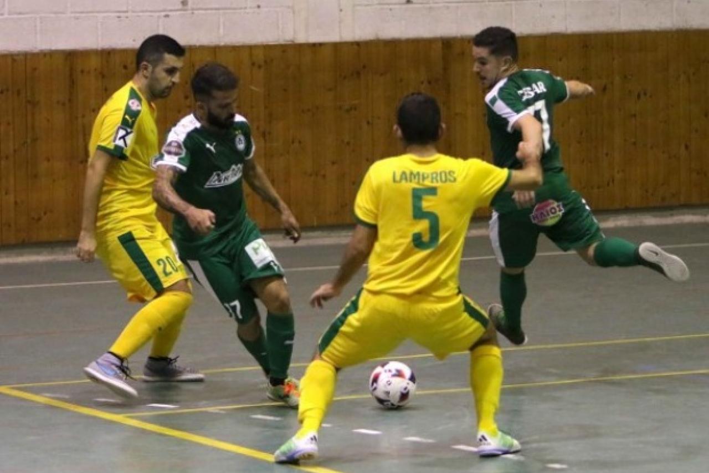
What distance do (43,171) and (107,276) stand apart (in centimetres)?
306

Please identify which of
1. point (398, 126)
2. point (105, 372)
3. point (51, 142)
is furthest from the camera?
point (51, 142)

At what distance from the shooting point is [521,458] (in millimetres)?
13205

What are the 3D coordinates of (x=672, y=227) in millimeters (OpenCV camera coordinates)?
(3819, -113, 35019)

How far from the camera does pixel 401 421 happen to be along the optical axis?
591 inches

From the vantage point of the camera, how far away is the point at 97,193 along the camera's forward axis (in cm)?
1638

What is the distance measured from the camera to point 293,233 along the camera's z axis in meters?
16.8

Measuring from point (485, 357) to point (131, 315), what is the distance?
10.6 meters

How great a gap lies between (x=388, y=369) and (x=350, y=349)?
9.50 feet

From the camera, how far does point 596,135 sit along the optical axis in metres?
35.2

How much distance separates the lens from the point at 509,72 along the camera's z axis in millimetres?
17437

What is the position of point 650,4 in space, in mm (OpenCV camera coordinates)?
(3563, -2786, 35048)

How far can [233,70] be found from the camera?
31980 mm

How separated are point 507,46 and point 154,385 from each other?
2934 mm

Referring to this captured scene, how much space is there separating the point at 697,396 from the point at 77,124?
16312mm

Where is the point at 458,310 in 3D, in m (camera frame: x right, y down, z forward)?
(0.46, 0.32, 12.84)

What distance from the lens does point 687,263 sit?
28.2 m

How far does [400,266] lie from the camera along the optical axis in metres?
12.7

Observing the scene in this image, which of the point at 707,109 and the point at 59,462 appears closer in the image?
the point at 59,462

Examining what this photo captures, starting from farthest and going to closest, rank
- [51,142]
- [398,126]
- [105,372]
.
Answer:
[51,142], [105,372], [398,126]

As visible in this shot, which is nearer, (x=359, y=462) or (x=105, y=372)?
(x=359, y=462)

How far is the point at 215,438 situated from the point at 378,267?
74.8 inches

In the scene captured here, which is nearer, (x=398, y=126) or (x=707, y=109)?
(x=398, y=126)
